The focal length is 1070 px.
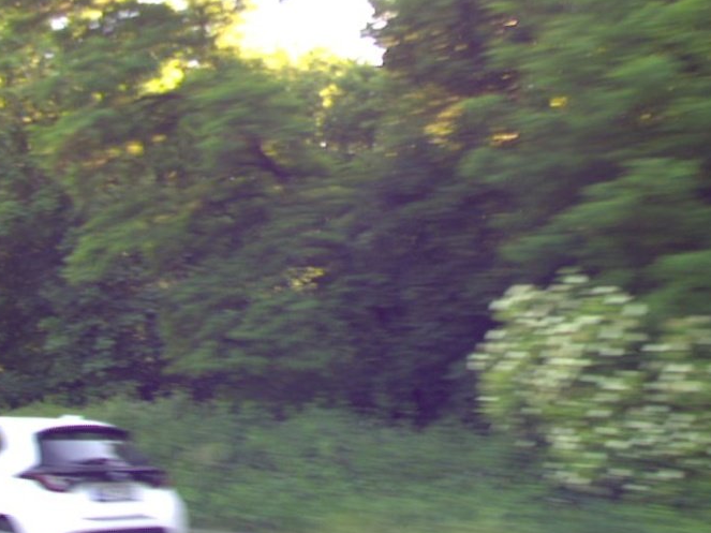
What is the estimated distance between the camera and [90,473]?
354 inches

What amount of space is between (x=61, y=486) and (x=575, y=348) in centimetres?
648

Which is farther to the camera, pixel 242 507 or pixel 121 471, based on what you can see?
pixel 242 507

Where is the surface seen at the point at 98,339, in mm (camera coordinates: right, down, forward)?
(-6643, 1808, 27070)

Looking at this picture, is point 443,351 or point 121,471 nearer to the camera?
point 121,471

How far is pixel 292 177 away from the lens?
67.9 feet

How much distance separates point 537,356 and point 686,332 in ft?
6.05

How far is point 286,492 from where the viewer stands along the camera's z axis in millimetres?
14974

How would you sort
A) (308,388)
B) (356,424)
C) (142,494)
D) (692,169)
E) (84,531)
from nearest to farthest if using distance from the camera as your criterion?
(84,531) → (142,494) → (692,169) → (356,424) → (308,388)

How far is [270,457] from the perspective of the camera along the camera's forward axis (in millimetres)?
16082

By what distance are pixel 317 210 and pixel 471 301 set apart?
115 inches

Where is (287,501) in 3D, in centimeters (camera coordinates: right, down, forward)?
(-92, 314, 1447)

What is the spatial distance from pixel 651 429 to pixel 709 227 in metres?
3.24

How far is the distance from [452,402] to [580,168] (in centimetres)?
639

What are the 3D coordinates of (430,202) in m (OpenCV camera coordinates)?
(1.13, -0.93, 16.77)

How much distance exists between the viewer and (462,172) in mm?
17669

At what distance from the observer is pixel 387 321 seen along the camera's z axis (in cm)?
2008

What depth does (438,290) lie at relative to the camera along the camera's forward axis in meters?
17.7

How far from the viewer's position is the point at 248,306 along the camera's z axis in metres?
18.8

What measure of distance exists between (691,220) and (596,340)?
1.79 m

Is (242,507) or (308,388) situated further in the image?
(308,388)

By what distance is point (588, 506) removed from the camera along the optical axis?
12.9 meters

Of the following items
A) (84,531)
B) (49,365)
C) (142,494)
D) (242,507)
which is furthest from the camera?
(49,365)
